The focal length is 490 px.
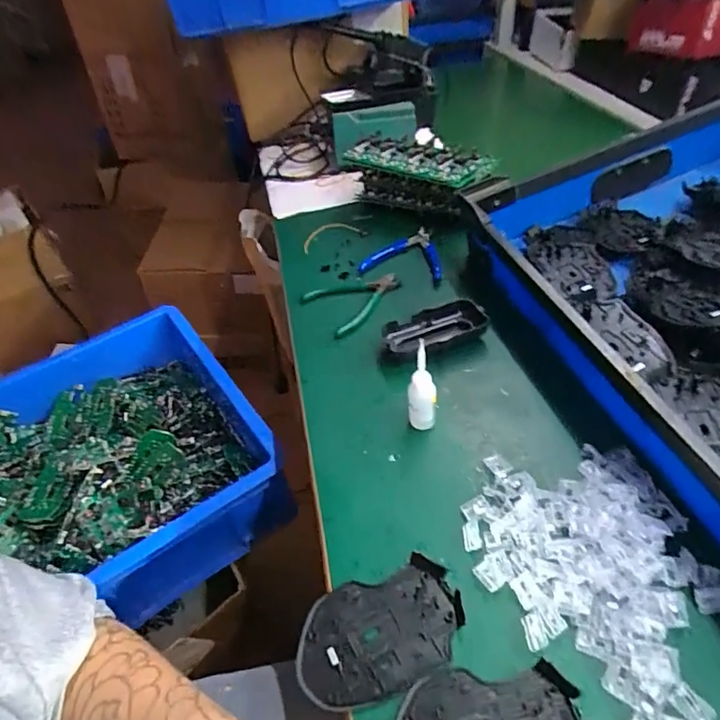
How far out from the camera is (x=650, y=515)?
14.25 inches

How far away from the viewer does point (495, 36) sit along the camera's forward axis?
1.453 meters

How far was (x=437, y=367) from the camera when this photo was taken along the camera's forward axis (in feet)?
1.684

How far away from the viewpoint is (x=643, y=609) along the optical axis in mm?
319

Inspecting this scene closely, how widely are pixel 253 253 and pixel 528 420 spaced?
64.6 centimetres

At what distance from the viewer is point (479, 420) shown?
451 mm

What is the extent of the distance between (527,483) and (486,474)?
33 millimetres

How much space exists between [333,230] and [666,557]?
22.88 inches

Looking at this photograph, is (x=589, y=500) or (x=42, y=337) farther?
(x=42, y=337)

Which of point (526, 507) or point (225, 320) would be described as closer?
point (526, 507)

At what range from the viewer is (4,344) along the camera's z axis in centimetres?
167.9

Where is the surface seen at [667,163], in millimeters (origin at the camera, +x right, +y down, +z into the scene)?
(387, -247, 612)

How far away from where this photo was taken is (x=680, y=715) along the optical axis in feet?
0.926

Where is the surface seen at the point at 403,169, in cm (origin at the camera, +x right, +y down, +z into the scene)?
(5.9, -26.0, 66.6)

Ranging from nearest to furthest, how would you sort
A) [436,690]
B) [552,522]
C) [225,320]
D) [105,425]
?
[436,690], [552,522], [105,425], [225,320]

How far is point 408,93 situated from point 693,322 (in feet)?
2.009

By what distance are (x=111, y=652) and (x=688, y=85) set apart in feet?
3.763

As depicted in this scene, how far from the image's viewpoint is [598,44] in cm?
107.7

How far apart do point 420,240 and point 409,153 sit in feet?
0.465

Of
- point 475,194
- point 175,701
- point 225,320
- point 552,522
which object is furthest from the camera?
point 225,320

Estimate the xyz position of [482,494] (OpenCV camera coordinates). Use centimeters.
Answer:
(9.9, 10.9, 39.3)

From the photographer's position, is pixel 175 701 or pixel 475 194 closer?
pixel 175 701

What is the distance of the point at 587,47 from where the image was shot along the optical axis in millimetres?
1091
